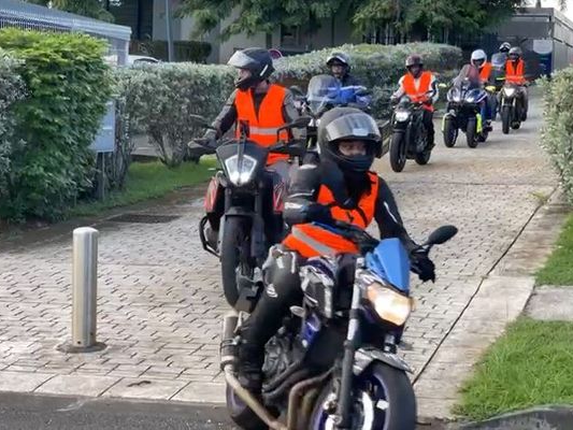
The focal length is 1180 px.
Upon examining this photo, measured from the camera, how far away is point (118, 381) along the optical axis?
7081 mm

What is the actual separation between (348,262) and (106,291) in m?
4.57

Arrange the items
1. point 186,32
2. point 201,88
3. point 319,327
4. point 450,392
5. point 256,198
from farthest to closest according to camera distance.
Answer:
point 186,32 > point 201,88 > point 256,198 > point 450,392 > point 319,327

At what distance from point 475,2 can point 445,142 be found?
15768mm

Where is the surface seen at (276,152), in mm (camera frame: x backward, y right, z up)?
(-8523, -70, 454)

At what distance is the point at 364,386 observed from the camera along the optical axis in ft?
16.6

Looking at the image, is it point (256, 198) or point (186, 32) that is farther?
point (186, 32)

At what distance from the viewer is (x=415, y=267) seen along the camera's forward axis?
5.44 meters

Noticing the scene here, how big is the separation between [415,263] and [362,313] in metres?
0.52

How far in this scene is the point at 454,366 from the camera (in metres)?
7.20

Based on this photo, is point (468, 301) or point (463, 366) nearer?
point (463, 366)

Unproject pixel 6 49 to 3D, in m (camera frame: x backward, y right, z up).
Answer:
(-12.76, -3.02, 1.79)

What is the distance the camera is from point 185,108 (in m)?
16.5

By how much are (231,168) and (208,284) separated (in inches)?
75.4

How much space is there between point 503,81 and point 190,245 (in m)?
12.8

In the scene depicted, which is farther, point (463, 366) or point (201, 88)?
point (201, 88)

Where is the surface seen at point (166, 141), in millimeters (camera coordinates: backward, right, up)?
(-16898, -1724, 1054)

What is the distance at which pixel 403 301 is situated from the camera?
4905mm

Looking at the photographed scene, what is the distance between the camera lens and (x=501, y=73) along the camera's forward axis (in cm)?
2352

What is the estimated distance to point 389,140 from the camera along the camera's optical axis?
653 inches

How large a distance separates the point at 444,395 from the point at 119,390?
1.88 m

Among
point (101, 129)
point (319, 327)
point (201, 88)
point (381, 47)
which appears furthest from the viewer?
point (381, 47)

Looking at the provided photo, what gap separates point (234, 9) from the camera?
37242 millimetres
